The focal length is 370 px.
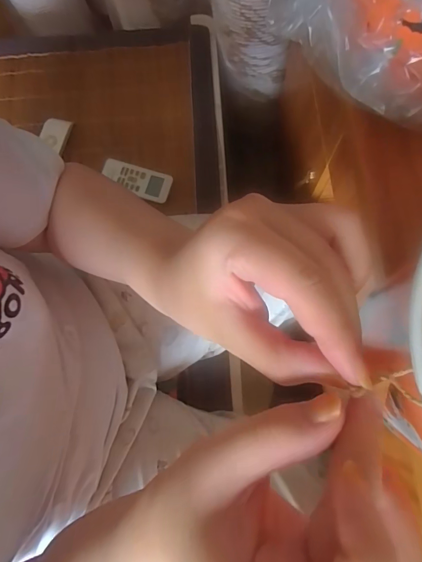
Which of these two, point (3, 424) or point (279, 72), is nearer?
point (3, 424)

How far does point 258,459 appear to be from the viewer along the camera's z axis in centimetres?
15.6

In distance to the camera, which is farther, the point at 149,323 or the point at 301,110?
the point at 301,110

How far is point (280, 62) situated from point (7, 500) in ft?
2.60

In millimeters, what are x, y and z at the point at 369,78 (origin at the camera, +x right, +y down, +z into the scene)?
(117, -150, 248)

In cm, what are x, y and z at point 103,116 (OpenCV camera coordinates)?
(-20.8, -32.6, 68.8)

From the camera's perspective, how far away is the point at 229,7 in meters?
0.58

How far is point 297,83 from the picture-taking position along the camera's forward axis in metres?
0.75

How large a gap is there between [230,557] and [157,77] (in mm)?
754

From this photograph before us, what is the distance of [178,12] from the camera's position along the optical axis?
2.411 feet

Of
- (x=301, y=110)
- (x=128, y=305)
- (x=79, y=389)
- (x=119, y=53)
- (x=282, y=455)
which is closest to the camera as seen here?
(x=282, y=455)

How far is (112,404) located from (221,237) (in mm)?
329

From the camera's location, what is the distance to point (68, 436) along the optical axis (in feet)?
1.21

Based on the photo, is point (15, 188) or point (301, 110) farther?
point (301, 110)

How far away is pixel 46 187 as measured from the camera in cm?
31.8

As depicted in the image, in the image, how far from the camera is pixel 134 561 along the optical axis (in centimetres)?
22.2

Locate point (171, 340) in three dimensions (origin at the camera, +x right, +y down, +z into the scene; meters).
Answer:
(-0.049, 0.070, 0.503)

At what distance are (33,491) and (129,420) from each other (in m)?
0.15

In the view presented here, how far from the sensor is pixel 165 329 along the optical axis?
488 mm

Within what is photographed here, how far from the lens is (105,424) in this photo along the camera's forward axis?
42.7cm

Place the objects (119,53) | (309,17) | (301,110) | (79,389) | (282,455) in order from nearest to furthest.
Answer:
(282,455) → (309,17) → (79,389) → (119,53) → (301,110)

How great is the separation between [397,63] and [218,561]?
299 millimetres

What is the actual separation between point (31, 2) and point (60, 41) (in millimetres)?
268
